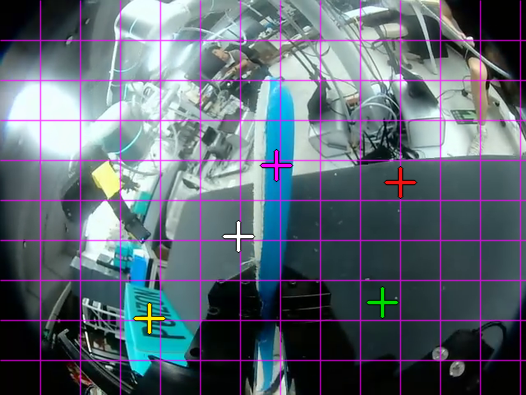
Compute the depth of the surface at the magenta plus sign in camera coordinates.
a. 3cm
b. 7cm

b. 7cm

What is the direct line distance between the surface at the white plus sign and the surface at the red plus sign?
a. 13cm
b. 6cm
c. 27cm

c. 27cm

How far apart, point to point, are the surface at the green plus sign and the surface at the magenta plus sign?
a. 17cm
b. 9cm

a. 17cm

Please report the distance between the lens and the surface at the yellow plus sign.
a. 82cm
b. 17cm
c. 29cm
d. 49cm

c. 29cm

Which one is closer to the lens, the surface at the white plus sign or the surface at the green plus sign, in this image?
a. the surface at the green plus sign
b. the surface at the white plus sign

a. the surface at the green plus sign

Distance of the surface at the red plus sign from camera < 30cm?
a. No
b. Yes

b. Yes

